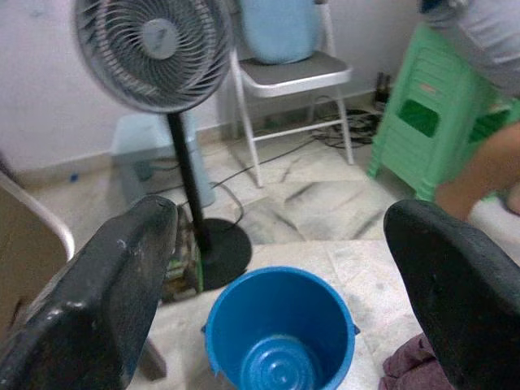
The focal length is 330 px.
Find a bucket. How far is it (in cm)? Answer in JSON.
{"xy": [286, 348], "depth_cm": 80.2}
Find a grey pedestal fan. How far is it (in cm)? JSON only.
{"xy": [158, 53], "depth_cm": 56.0}
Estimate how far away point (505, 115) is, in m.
0.954
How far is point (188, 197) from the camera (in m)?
0.891
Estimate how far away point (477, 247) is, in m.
0.067
